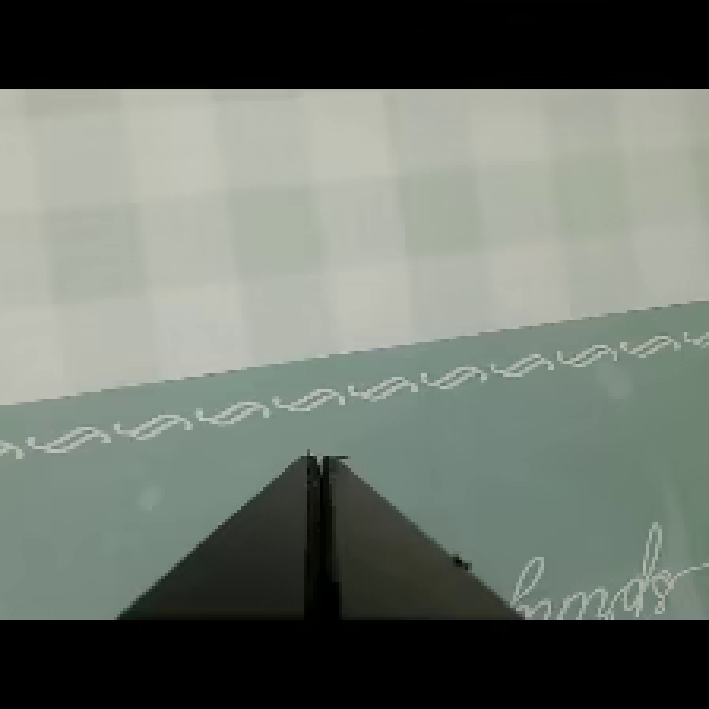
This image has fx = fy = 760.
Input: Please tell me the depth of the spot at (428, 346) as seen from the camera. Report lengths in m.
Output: 0.354 metres
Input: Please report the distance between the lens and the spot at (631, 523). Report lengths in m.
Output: 0.375 metres
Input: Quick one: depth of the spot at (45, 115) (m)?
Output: 0.319 metres
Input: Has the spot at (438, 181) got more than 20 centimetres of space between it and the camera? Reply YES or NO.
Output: YES
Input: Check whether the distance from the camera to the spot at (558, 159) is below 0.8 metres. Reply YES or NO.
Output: YES
